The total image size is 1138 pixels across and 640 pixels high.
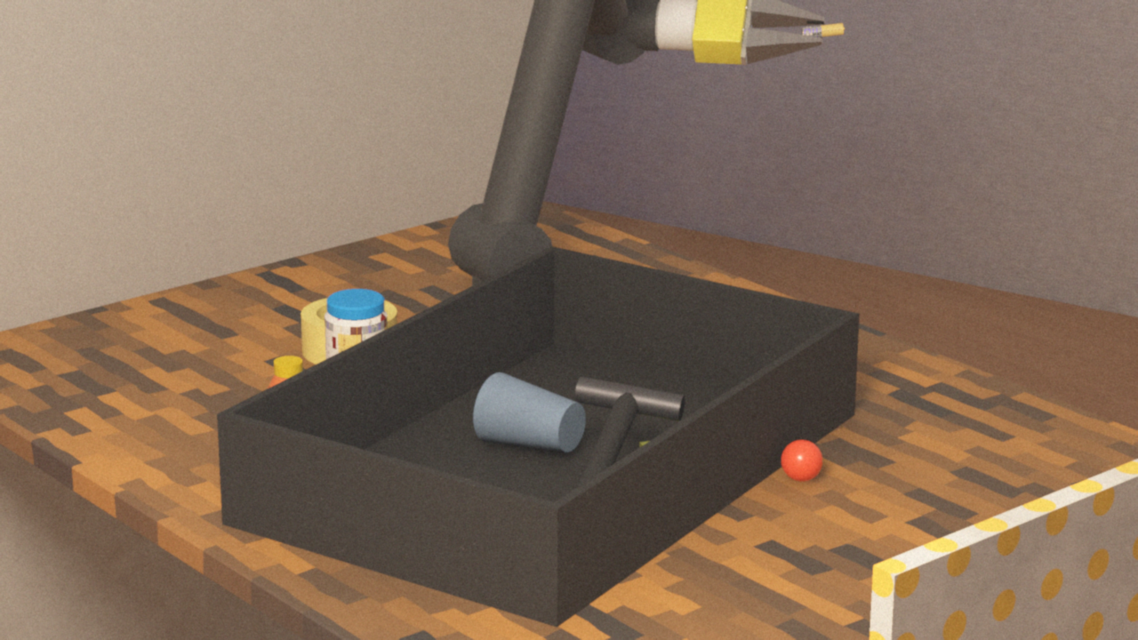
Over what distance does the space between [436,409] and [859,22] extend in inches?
95.91

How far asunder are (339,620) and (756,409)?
51.0 cm

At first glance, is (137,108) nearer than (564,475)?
No

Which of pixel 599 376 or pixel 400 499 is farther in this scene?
pixel 599 376

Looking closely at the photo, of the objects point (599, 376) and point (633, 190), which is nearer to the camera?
point (599, 376)

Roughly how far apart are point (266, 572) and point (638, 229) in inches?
118.61

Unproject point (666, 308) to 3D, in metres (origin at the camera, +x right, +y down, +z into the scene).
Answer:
(0.111, -0.013, 2.951)

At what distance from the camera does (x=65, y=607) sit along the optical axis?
10.722ft

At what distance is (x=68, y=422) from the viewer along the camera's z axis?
9.313 ft

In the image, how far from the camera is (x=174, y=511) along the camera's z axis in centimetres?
262.7

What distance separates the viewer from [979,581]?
6.003 feet

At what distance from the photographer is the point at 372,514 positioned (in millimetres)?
2481

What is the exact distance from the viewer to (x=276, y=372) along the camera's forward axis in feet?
8.91

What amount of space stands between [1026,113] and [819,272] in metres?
0.53

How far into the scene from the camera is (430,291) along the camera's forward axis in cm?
323.1

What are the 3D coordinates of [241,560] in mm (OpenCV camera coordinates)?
(-318, 233, 2524)

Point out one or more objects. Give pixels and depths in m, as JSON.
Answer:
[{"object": "ball", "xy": [801, 460], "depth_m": 2.677}]

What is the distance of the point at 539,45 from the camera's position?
9.776ft
